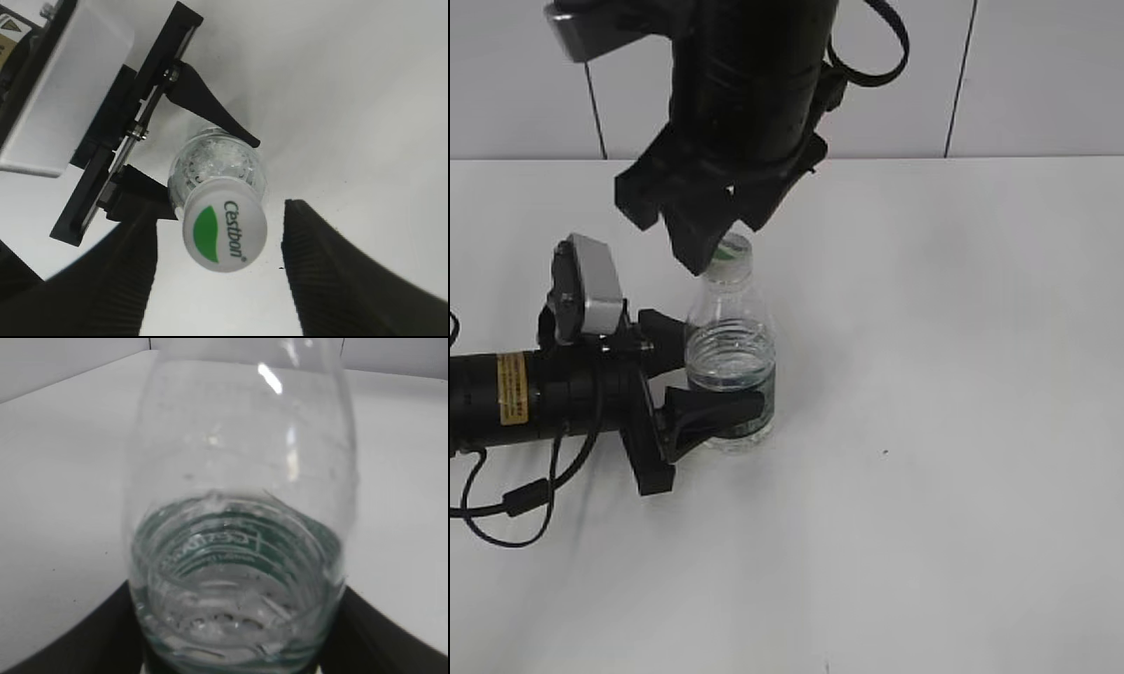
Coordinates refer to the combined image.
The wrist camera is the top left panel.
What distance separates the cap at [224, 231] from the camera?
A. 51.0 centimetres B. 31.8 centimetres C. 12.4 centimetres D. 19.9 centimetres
C.
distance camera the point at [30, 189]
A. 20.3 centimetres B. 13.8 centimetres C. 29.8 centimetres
C.
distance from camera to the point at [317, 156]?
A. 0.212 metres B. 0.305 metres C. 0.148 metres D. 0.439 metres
B.
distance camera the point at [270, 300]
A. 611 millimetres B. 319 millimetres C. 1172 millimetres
B.
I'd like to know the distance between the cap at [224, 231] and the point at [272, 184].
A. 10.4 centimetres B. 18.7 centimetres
B.
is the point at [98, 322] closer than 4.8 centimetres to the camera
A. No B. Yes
A.
